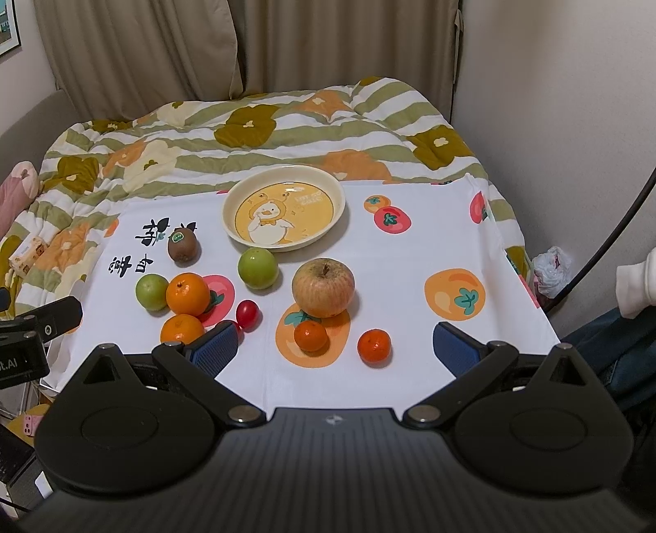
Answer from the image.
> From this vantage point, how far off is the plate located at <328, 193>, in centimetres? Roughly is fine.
Approximately 52 cm.
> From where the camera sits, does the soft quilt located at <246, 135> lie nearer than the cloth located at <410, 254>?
No.
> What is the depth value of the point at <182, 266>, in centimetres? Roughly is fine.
Approximately 44 cm.
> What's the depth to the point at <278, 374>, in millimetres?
Approximately 330 mm.
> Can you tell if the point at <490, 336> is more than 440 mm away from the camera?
No.
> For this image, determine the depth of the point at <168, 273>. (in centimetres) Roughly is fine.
Approximately 43 cm.
